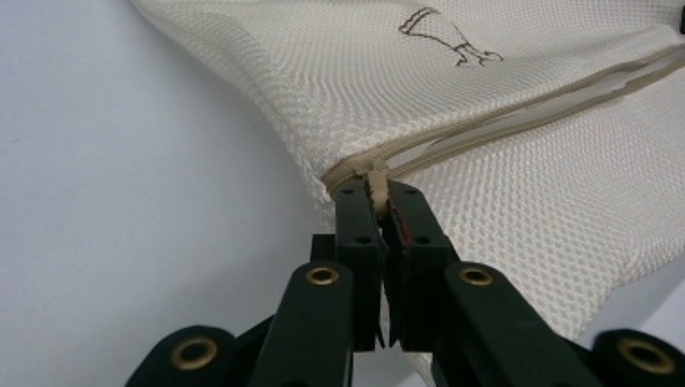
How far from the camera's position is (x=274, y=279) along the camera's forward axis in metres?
0.171

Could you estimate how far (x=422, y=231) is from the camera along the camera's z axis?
0.082 metres

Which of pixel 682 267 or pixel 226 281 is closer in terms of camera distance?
pixel 226 281

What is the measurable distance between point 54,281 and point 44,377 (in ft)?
0.116

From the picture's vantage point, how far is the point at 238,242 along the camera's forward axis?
17.7cm

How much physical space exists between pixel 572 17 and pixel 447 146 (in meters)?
0.219

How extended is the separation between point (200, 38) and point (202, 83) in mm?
30

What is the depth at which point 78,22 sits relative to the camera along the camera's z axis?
23.4cm

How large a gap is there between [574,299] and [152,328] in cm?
15.9

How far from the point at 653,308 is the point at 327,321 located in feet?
0.729

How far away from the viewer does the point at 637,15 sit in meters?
0.303

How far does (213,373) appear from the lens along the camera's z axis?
0.181 feet

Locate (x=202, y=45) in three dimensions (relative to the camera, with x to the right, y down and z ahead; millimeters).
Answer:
(-72, -76, 201)

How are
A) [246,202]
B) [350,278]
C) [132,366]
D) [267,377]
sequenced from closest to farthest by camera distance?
[267,377] → [350,278] → [132,366] → [246,202]

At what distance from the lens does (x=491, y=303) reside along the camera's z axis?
0.214ft

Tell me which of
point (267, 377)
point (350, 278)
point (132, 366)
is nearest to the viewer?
point (267, 377)

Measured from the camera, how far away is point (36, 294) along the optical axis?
14.8cm

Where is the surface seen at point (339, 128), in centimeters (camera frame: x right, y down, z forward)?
(-0.1, -2.3, 14.2)

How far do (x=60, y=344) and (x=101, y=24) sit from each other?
192 millimetres

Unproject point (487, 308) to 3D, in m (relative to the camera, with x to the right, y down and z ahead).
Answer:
(0.024, 0.019, 0.064)

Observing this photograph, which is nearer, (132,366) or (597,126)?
(132,366)

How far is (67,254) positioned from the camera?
15.8cm

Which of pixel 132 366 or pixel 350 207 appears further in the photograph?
pixel 132 366
